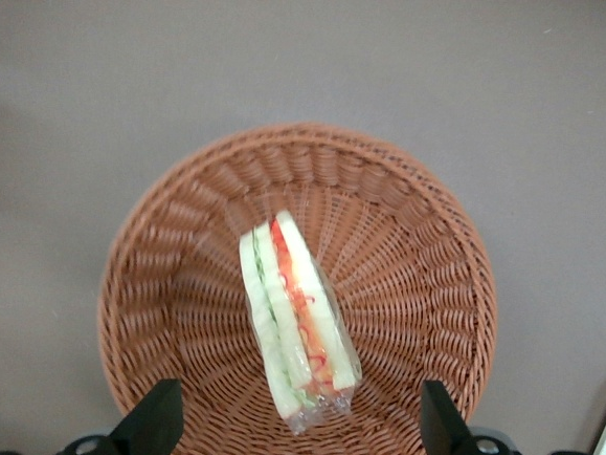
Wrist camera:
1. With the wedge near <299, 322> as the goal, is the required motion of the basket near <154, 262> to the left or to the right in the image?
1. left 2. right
2
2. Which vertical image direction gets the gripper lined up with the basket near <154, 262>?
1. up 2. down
1
